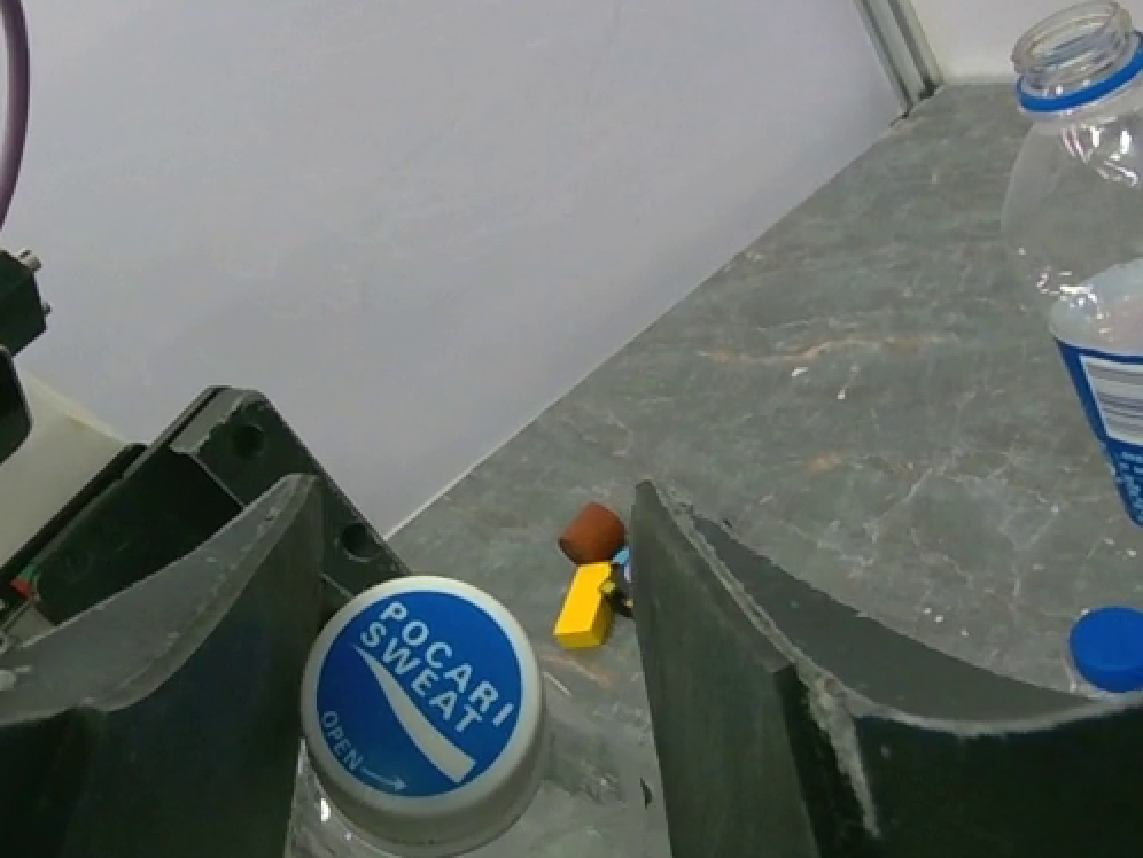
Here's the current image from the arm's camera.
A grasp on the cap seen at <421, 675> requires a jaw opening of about 1.1 inches.
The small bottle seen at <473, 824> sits 4.4 inches from the camera.
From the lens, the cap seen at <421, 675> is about 4.6 inches away.
